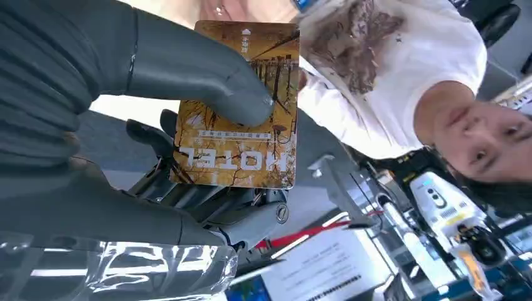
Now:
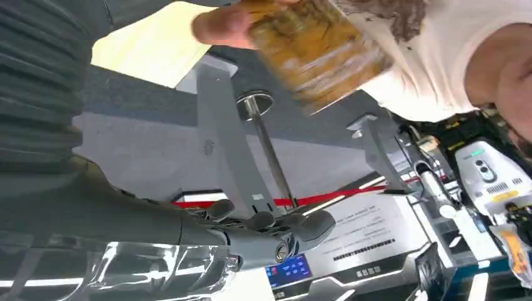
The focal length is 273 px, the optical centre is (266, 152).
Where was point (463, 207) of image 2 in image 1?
[422, 234]
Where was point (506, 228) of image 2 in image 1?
[461, 249]
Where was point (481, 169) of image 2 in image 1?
[433, 197]
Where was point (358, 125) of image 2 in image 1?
[318, 164]
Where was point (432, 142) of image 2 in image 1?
[387, 176]
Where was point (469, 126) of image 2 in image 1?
[417, 160]
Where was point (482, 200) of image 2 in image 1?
[438, 225]
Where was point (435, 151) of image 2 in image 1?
[391, 183]
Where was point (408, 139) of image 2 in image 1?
[367, 174]
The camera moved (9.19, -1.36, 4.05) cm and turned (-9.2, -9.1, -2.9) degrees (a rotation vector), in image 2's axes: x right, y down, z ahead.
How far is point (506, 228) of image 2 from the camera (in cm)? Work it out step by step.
Same point in image 1: (461, 249)
Lens distortion: small
Corrected for the turn = (461, 249) rotated by (9.2, 9.1, 2.9) degrees = (518, 223)
Shift in x = 518 - 506 = 12 px
Pixels from centre = 518 - 266 = 252 px
Depth = (focal length * move right - pixels from centre * move ahead) / shift = (273 * 9.19 - 252 * 4.05) / 12 = (2508.87 - 1020.6) / 12 = 1488.27 / 12 = 124.0 cm
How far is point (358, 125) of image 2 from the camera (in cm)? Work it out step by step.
Same point in image 1: (318, 164)
Lens distortion: small
Corrected for the turn = (318, 164) rotated by (9.2, 9.1, 2.9) degrees = (366, 123)
Shift in x = 366 - 358 = 8 px, too small to triangulate
Estimated depth ≈ 313.8 cm
